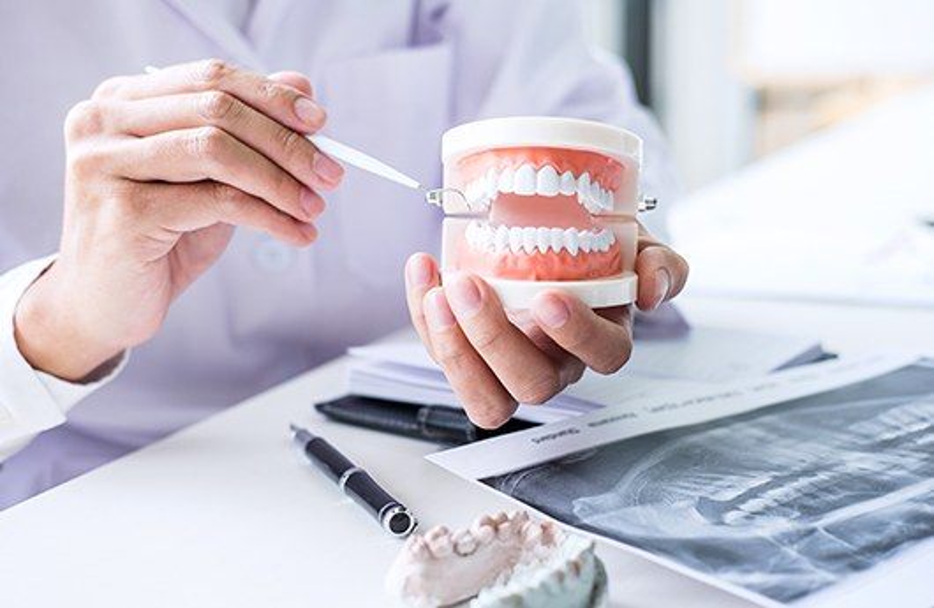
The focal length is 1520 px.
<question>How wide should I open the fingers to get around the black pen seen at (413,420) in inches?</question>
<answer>0.5in</answer>
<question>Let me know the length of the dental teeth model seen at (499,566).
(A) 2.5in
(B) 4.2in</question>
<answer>(A) 2.5in</answer>
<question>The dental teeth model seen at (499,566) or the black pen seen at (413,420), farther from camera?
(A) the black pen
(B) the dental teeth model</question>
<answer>(A) the black pen</answer>
